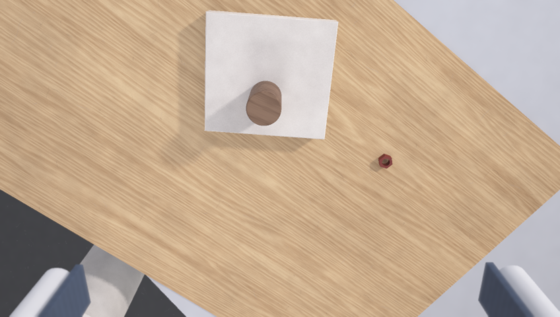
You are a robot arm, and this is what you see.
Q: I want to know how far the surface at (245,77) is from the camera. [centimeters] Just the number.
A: 40.3
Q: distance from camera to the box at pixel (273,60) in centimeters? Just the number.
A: 39.7
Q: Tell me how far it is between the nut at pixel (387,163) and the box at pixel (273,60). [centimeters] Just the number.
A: 16.3
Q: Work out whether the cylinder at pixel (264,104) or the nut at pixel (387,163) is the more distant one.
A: nut
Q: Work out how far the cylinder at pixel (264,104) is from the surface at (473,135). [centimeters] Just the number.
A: 22.8
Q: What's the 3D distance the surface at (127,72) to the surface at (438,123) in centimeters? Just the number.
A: 31.5
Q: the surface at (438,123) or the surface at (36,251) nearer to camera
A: surface at (438,123)
